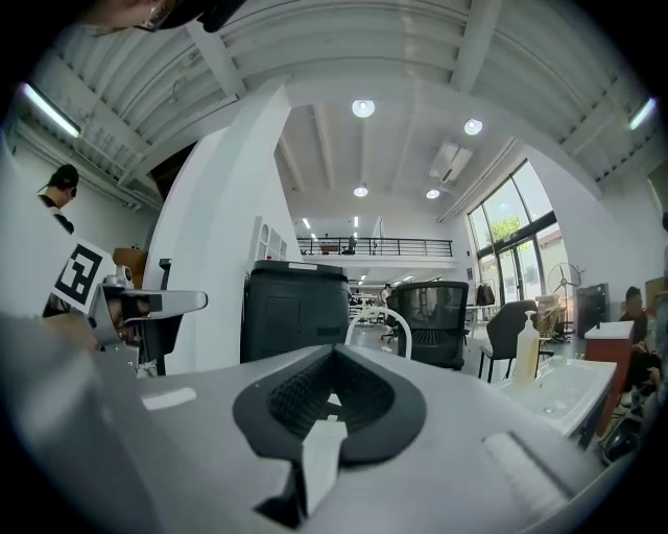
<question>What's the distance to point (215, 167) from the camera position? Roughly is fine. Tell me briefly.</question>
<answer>21 in, roughly.</answer>
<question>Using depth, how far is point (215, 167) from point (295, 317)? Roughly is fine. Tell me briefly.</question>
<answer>About 30 in, straight-line.</answer>
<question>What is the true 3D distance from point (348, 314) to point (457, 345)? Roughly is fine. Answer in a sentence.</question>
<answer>The distance is about 32 in.</answer>
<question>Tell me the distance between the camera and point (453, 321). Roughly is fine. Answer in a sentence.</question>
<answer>I'd estimate 35 in.</answer>
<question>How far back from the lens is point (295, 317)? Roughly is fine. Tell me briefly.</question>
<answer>28 in from the camera.</answer>
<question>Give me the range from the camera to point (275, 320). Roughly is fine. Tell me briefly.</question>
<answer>Looks like 27 in.</answer>
